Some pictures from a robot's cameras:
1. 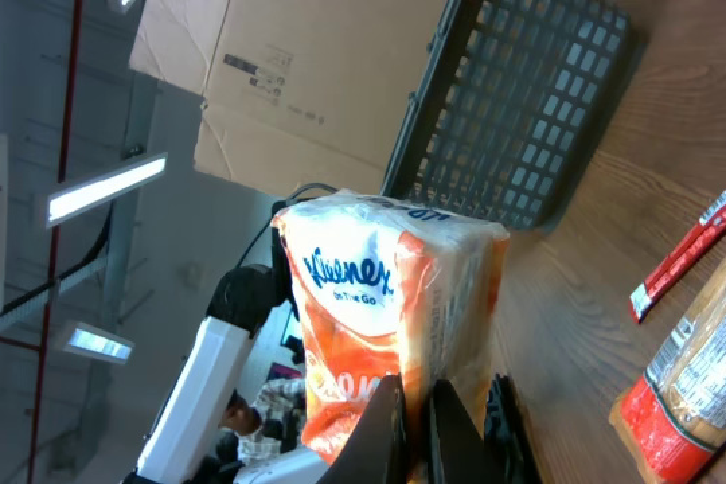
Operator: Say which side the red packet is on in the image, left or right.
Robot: right
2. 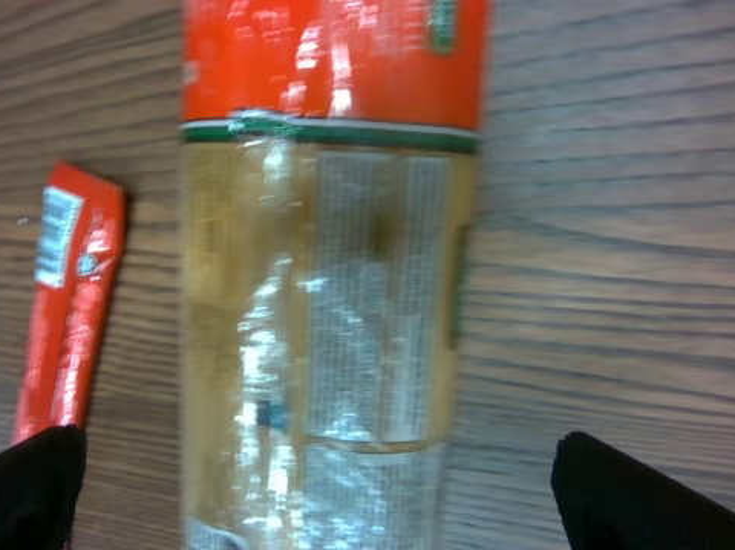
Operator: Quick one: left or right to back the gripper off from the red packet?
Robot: right
